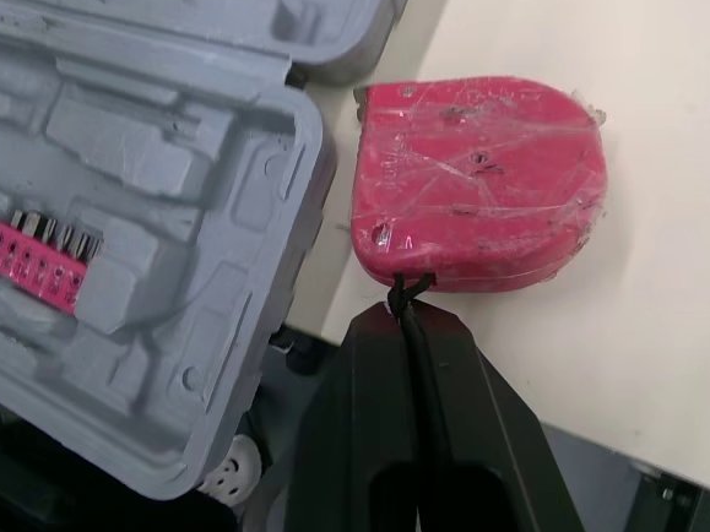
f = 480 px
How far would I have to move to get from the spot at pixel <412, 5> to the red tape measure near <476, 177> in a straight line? 7.5 centimetres
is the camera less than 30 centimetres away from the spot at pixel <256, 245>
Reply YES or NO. YES
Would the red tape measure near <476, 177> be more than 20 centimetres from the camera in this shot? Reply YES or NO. NO
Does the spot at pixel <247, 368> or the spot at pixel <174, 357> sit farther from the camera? the spot at pixel <174, 357>
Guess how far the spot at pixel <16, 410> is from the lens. 14.8 centimetres
